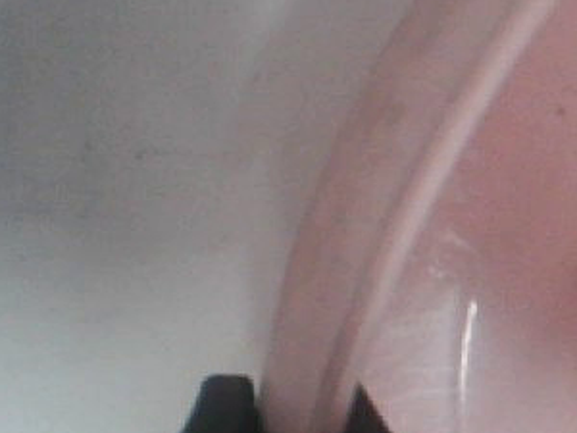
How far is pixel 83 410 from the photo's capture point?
165mm

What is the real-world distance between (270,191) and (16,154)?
0.147 feet

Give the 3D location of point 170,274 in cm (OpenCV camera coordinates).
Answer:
(-2.0, 1.0, 16.3)

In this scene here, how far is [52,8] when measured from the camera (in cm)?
13.8

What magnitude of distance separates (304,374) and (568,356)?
1.77 inches

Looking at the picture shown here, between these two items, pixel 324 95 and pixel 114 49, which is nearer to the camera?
pixel 114 49

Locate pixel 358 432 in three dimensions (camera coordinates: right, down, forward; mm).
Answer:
(7, 22, 101)

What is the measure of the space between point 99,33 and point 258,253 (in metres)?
0.05

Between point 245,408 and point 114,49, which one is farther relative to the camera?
point 114,49

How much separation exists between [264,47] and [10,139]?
0.04 m

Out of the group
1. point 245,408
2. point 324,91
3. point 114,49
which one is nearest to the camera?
point 245,408

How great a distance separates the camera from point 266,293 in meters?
0.17

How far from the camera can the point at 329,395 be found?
10.8cm

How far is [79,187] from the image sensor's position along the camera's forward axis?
0.493ft

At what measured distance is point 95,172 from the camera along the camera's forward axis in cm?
15.0

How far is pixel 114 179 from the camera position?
0.500 feet

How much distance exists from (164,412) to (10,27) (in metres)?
0.07

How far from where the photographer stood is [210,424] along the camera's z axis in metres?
0.10

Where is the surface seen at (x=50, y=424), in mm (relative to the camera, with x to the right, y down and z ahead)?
(-40, 35, 163)

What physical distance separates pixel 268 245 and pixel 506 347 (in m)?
0.06

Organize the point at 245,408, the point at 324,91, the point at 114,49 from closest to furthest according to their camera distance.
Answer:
the point at 245,408
the point at 114,49
the point at 324,91

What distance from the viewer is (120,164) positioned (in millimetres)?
152
